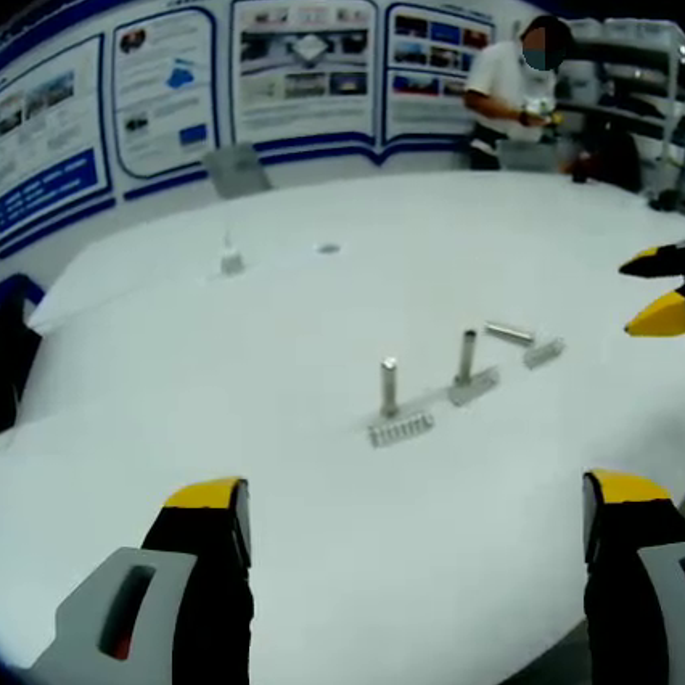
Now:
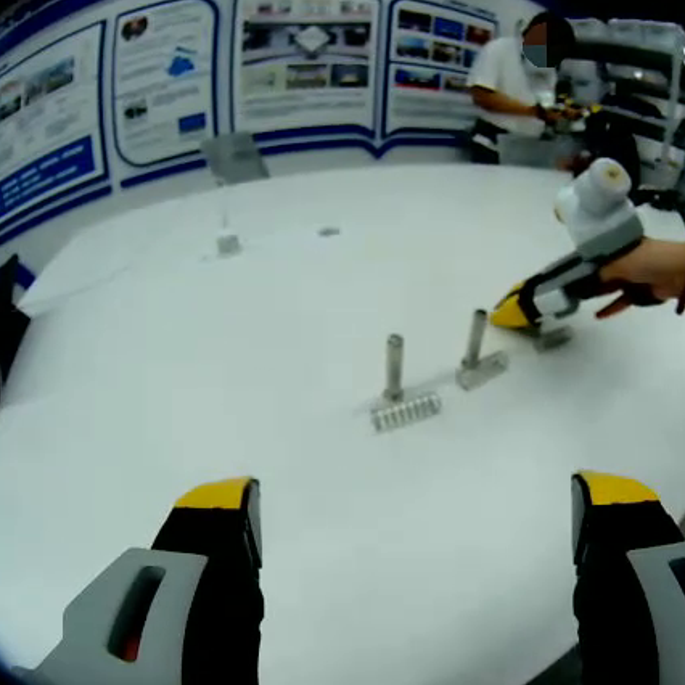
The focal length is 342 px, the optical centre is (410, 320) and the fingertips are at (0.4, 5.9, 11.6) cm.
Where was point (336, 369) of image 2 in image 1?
[335, 388]
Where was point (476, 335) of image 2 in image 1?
[467, 354]
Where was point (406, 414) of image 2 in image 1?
[401, 430]
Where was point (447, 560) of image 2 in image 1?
[439, 564]
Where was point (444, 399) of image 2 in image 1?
[437, 416]
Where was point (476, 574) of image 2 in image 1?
[467, 576]
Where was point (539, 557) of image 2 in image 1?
[536, 561]
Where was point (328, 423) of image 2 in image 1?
[328, 440]
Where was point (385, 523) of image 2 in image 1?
[380, 531]
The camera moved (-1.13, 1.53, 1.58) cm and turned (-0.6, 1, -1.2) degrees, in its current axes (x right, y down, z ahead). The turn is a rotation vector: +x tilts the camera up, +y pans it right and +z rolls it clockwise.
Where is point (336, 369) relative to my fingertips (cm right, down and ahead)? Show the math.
Same point in image 1: (335, 388)
Lens distortion: too large to triangulate
Depth by eye ≈ 29.3 cm
Right of the camera ≈ -6.5 cm
Down from the camera ≈ 4.3 cm
Offset = (right, down, depth) − fingertips = (-6.5, 4.3, 29.3) − (0.4, 5.9, 11.6) = (-6.9, -1.6, 17.7) cm
Between the fingers? no
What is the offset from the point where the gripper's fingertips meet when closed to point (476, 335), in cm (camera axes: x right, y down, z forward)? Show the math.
Same point in image 1: (467, 354)
Lens distortion: small
With the camera's turn undone = (467, 354) rotated by (0.6, -1, 1.2) degrees = (460, 351)
Disparity in x = 460 − 476 = -16 px
Pixels from centre = 460 − 410 = 50 px
Depth = (focal length × move right − pixels from centre × move ahead) ÷ disparity = (342 × (-1.13) − 50 × 1.58) ÷ (-16) = (-386.46 − 79) ÷ (-16) = -465.46 ÷ (-16) = 29.1 cm
Right of the camera = (x − centre x) × depth ÷ focal length = (476 − 410) × 29.1 ÷ 342 = 5.6 cm
Down from the camera = (y − centre y) × depth ÷ focal length = (335 − 320) × 29.1 ÷ 342 = 1.3 cm
Offset = (right, down, depth) − fingertips = (5.6, 1.3, 29.1) − (0.4, 5.9, 11.6) = (5.2, -4.6, 17.5) cm
Between the fingers? no
